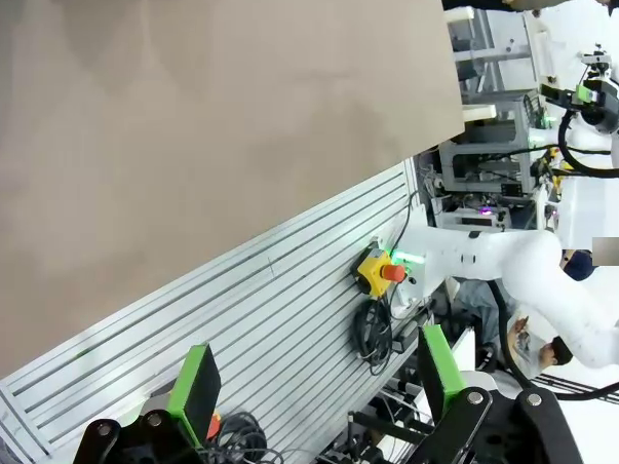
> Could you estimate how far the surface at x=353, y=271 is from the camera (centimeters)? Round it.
82
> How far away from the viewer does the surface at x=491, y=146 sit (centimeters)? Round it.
234
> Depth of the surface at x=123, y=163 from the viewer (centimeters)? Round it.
33
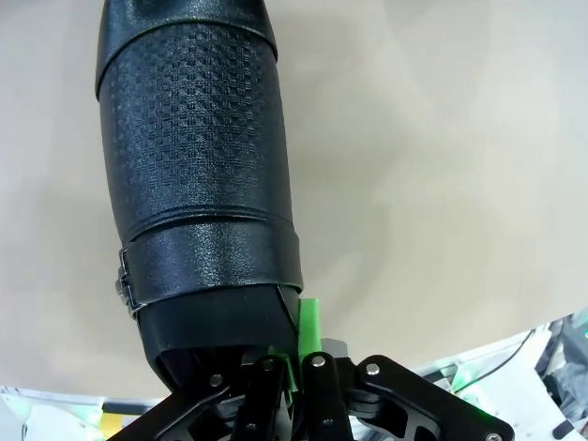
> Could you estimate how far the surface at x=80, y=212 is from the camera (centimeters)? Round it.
18
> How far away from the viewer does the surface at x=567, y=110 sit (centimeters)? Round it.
19
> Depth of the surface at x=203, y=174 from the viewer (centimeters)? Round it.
11
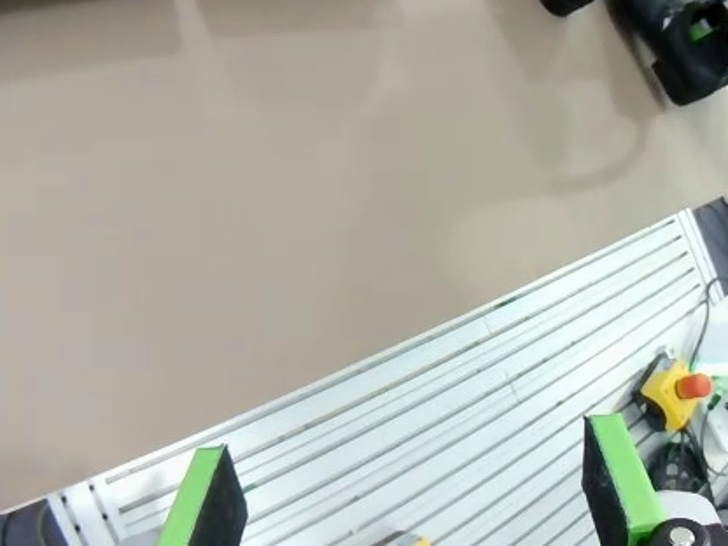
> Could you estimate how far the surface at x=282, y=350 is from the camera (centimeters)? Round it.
50
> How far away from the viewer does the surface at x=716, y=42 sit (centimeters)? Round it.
76
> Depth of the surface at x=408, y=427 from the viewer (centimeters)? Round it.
68
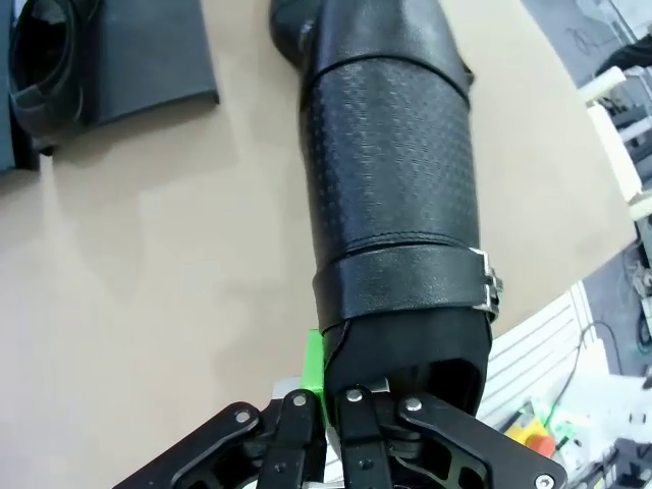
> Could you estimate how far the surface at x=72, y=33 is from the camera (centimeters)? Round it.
22
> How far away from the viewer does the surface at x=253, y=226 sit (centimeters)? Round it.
39
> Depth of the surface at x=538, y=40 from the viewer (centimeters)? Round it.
57
